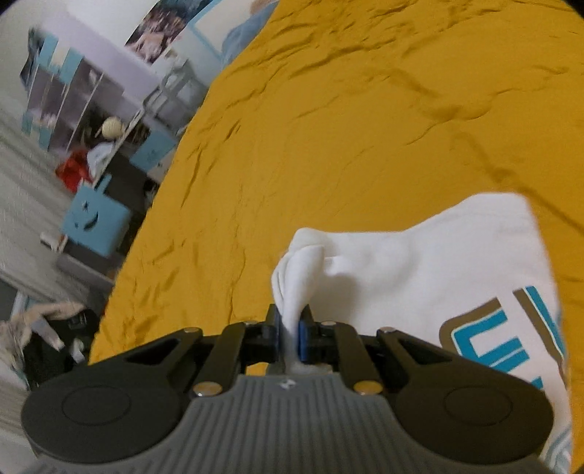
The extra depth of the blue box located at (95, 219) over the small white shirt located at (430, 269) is 51 inches.
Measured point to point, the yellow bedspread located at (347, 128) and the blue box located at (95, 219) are 71 inches apart.
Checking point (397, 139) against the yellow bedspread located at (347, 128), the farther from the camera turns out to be the yellow bedspread located at (347, 128).
